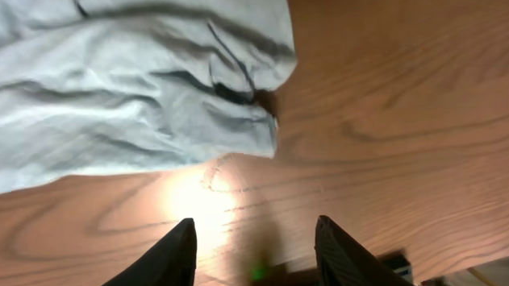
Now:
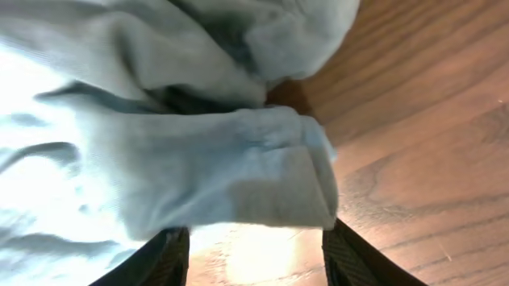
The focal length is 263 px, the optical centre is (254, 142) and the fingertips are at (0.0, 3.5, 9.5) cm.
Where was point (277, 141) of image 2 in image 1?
[257, 119]
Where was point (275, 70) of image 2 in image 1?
[259, 86]
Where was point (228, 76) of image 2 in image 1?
[241, 85]
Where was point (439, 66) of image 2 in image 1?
[325, 98]
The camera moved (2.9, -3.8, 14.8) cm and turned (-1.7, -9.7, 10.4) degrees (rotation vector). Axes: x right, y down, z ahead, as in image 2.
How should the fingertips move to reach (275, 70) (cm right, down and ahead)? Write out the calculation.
In image 1: (259, 86)
Lens distortion: small
With the camera's turn undone = (259, 86) rotated by (1.7, 9.7, -10.4) degrees = (293, 73)
Shift in x = 293 - 275 = 18 px
Pixels from centre = 293 - 254 = 39 px
Depth = (focal length · move right - pixels from centre · move ahead) / shift = (263 · 2.9 - 39 · 14.8) / 18 = (762.7 - 577.2) / 18 = 185.5 / 18 = 10.3 cm
Right of the camera = (x - centre x) · depth / focal length = (275 - 254) · 10.3 / 263 = 0.8 cm
Down from the camera = (y - centre y) · depth / focal length = (70 - 142) · 10.3 / 263 = -2.8 cm
Offset = (right, down, depth) - fingertips = (0.8, -2.8, 10.3) - (0.0, 3.5, 9.5) = (0.8, -6.3, 0.8) cm
Is that point where the fingertips would close? no
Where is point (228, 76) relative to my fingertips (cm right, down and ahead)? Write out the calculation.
In image 1: (241, 85)
Lens distortion: small
With the camera's turn undone = (241, 85) rotated by (1.7, 9.7, -10.4) degrees = (275, 76)
Shift in x = 275 - 228 = 47 px
Pixels from centre = 275 - 254 = 21 px
Depth = (focal length · move right - pixels from centre · move ahead) / shift = (263 · 2.9 - 21 · 14.8) / 47 = (762.7 - 310.8) / 47 = 451.9 / 47 = 9.6 cm
Right of the camera = (x - centre x) · depth / focal length = (228 - 254) · 9.6 / 263 = -0.9 cm
Down from the camera = (y - centre y) · depth / focal length = (76 - 142) · 9.6 / 263 = -2.4 cm
Offset = (right, down, depth) - fingertips = (-0.9, -2.4, 9.6) - (0.0, 3.5, 9.5) = (-0.9, -5.9, 0.1) cm
Is that point where the fingertips would close? no
